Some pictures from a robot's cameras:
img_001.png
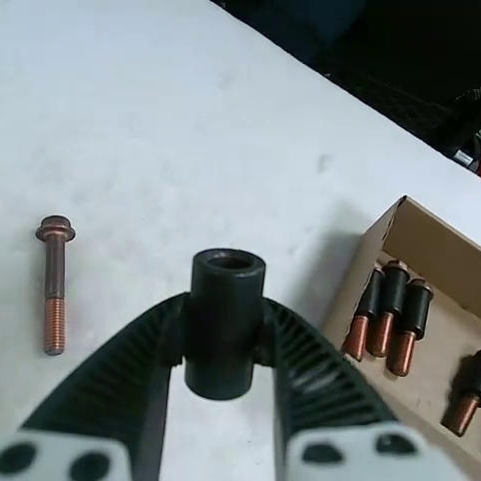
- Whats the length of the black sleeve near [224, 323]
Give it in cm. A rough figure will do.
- 4 centimetres
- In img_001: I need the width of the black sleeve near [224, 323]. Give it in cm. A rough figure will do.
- 2 centimetres
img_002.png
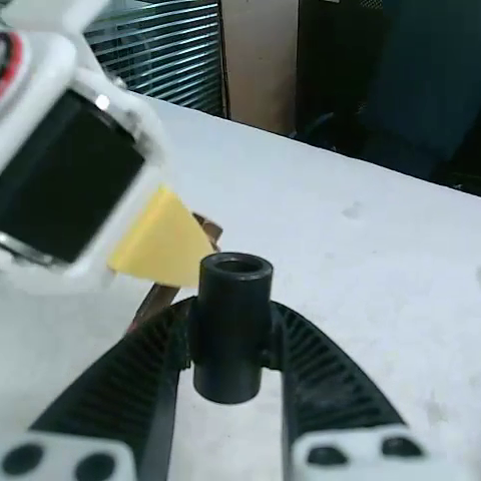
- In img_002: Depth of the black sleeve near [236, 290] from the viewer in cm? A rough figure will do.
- 11 centimetres
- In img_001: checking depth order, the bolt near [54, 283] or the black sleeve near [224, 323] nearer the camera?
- the black sleeve
